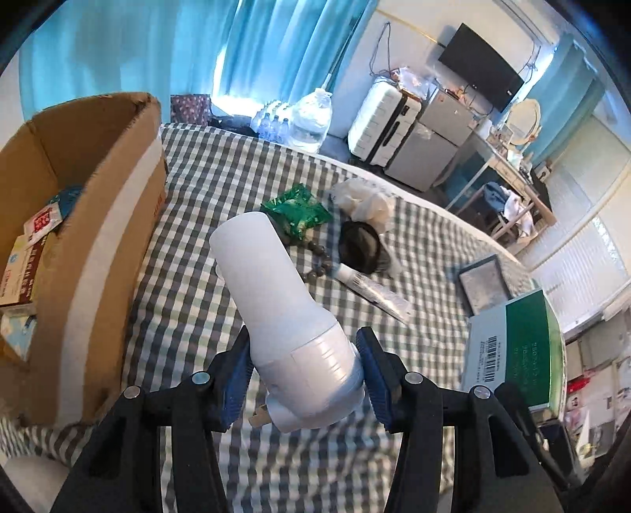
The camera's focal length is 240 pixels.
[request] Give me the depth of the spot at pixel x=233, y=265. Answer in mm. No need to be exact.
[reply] 100 millimetres
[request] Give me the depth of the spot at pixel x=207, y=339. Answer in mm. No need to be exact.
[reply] 217 millimetres
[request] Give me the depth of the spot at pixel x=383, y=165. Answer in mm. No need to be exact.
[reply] 1568 millimetres
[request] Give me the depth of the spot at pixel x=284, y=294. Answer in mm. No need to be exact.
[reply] 98 millimetres
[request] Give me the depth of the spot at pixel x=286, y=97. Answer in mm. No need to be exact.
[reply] 1606 millimetres
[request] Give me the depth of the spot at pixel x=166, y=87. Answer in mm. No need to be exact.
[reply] 808 millimetres
